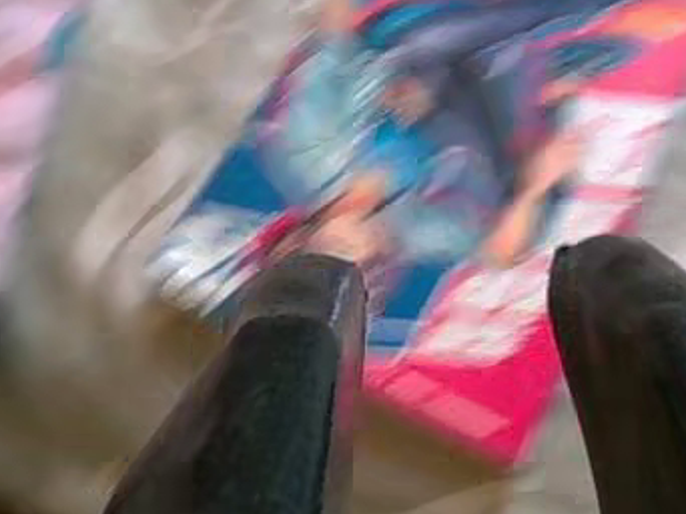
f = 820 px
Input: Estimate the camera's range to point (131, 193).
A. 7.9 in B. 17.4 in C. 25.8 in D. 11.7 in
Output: D.
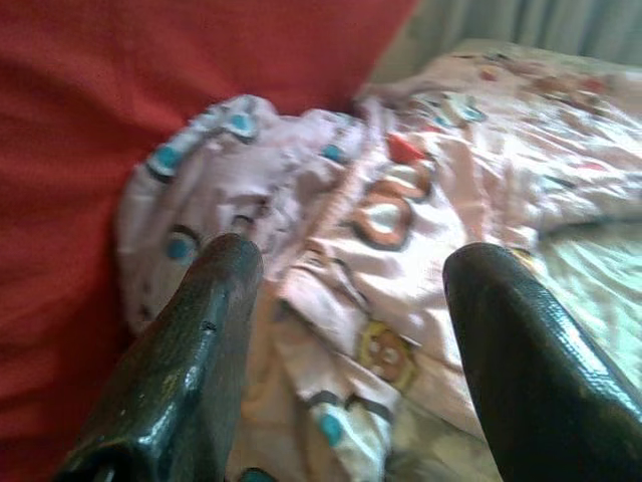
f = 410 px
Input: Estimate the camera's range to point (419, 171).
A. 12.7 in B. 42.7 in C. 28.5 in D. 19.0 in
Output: D.
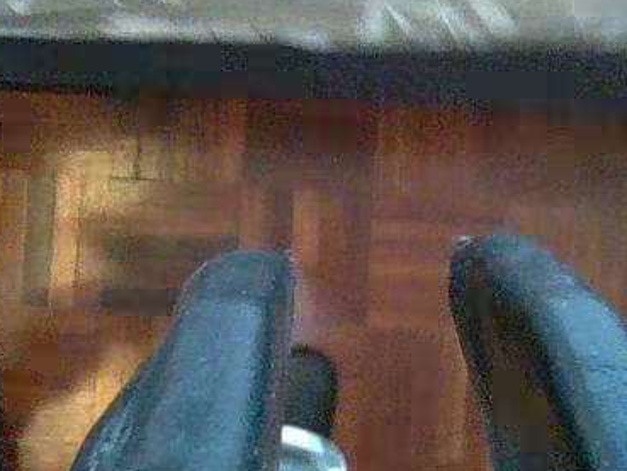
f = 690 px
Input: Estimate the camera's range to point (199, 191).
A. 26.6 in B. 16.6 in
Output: A.
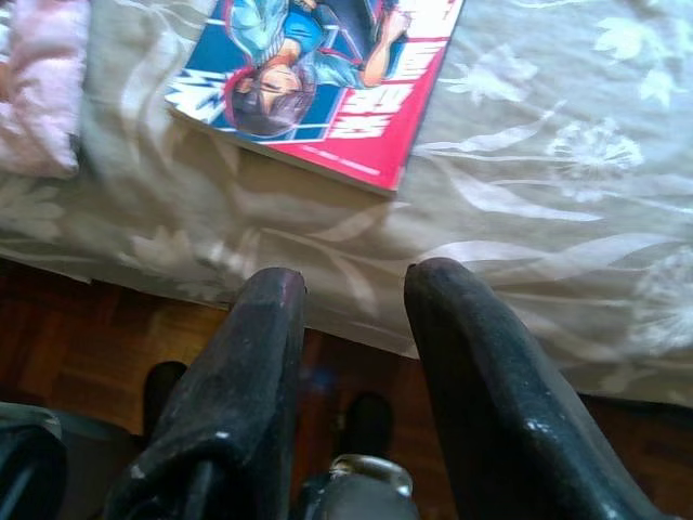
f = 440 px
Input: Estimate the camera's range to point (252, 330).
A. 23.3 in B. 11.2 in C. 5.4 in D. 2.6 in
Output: D.
